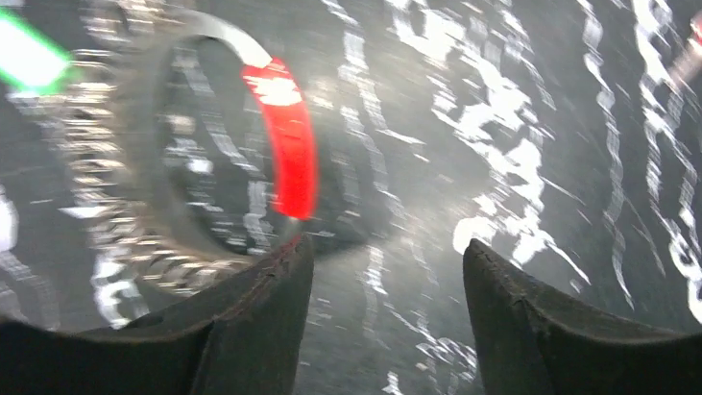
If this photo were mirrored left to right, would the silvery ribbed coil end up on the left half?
no
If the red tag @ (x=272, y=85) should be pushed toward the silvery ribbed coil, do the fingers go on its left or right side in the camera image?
right
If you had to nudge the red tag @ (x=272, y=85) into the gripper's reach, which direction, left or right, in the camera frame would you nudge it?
right
